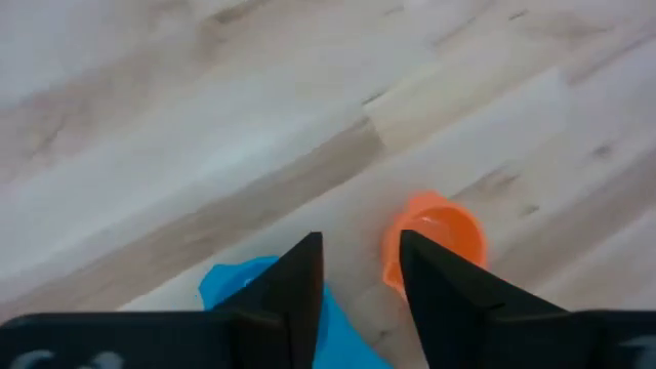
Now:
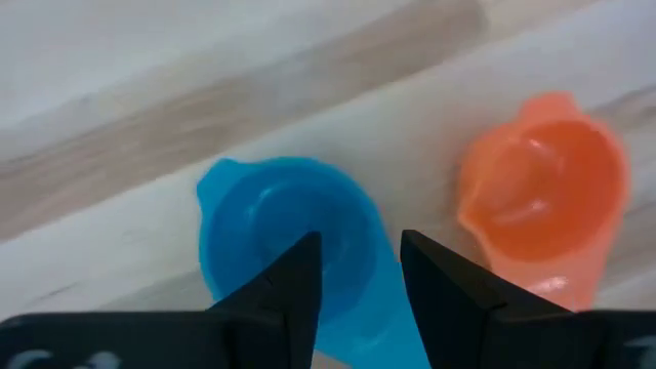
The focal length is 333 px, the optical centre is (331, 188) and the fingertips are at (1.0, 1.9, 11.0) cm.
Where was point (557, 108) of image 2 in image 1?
[429, 199]
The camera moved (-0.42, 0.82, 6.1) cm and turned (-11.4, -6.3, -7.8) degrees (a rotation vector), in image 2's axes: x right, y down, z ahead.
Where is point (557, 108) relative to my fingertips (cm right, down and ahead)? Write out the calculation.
Same point in image 1: (429, 199)
Lens distortion: small
With the camera's turn undone = (429, 199) rotated by (11.4, 6.3, 7.8) degrees = (474, 148)
Disparity in x = 474 - 557 = -83 px
Pixels from centre = 474 - 331 = 143 px
Depth = (focal length × move right - pixels from centre × move ahead) / disparity = (333 × (-0.42) - 143 × 6.1) / (-83) = (-139.86 - 872.3) / (-83) = -1012.16 / (-83) = 12.2 cm
Right of the camera = (x - centre x) × depth / focal length = (557 - 331) × 12.2 / 333 = 8.3 cm
Down from the camera = (y - centre y) × depth / focal length = (108 - 188) × 12.2 / 333 = -2.9 cm
Offset = (right, down, depth) - fingertips = (8.3, -2.9, 12.2) - (1.0, 1.9, 11.0) = (7.3, -4.8, 1.2) cm
If I closed now, would that point be between the fingertips? no
